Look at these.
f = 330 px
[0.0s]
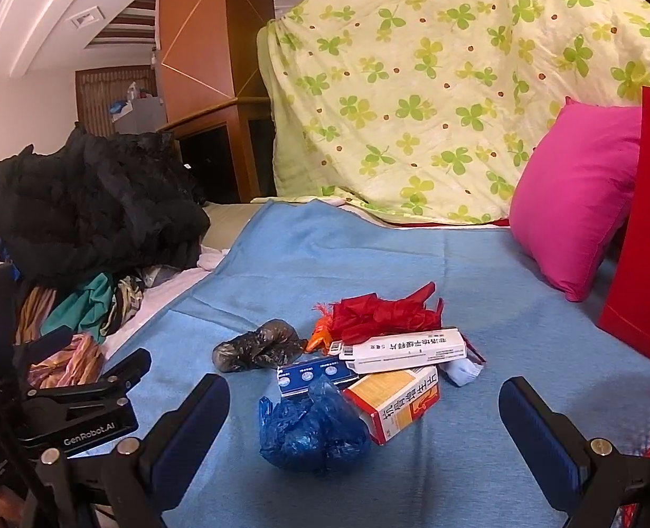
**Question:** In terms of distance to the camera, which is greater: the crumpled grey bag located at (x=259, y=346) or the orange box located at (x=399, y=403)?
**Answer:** The crumpled grey bag

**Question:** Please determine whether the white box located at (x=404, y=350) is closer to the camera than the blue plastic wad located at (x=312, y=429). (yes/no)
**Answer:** No

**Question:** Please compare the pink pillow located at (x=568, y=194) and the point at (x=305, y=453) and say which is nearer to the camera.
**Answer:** The point at (x=305, y=453)

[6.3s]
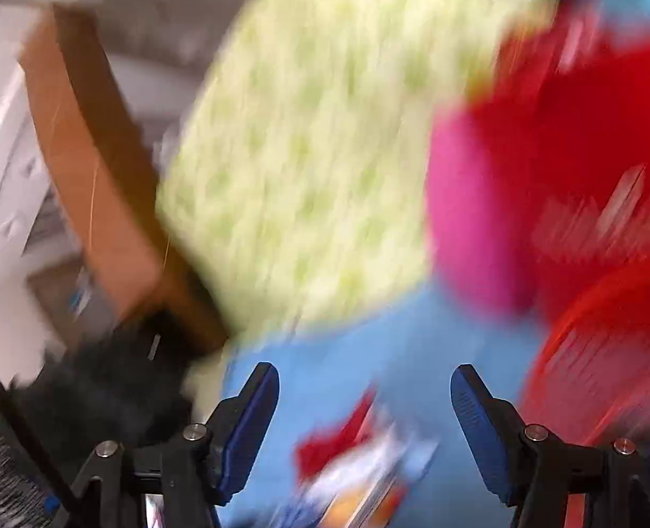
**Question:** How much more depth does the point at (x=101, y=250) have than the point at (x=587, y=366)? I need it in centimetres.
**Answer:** About 93.4 cm

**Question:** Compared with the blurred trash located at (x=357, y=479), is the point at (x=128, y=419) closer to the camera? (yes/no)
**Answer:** No

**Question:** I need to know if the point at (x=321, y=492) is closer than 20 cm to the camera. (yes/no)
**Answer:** No

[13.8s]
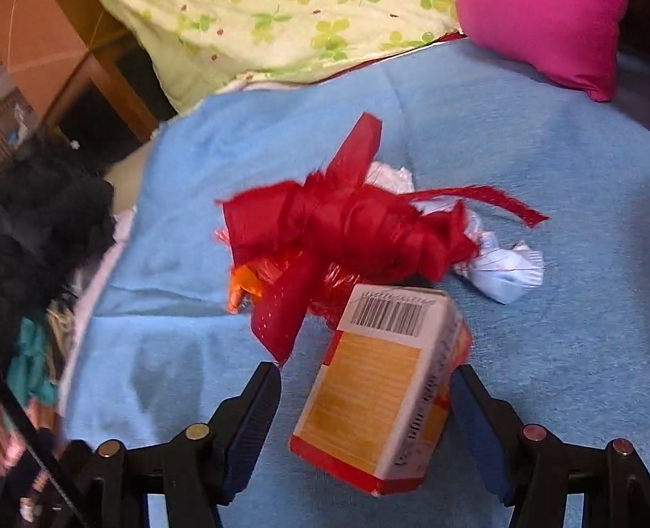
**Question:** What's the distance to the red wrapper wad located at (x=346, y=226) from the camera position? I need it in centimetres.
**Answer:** About 13.5 cm

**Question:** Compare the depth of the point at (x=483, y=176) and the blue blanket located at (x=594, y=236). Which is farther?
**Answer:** The point at (x=483, y=176)

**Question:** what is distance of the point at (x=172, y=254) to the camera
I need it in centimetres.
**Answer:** About 38.8 cm

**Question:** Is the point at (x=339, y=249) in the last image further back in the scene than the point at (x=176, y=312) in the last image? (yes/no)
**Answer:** No

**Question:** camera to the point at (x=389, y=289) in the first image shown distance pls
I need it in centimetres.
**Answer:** About 53.7 cm

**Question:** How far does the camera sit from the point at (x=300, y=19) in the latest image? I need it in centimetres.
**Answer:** About 62.4 cm

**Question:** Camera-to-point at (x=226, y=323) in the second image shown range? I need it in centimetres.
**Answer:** About 130.9 cm

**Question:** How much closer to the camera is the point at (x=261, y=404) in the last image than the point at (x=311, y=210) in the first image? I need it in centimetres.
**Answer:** 73.4 cm

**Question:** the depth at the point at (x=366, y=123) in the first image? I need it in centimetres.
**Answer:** About 102.3 cm

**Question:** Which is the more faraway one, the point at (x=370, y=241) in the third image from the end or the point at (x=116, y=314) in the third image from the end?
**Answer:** The point at (x=370, y=241) in the third image from the end

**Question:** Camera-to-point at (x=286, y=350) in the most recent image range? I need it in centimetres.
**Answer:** About 15.3 cm

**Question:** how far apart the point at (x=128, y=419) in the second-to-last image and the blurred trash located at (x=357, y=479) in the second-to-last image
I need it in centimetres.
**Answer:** About 66.7 cm

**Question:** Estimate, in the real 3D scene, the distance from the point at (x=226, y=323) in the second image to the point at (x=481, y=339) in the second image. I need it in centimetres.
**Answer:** About 107.9 cm

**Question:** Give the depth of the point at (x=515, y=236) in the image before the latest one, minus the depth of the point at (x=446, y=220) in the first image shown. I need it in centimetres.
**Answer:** -54.5 cm

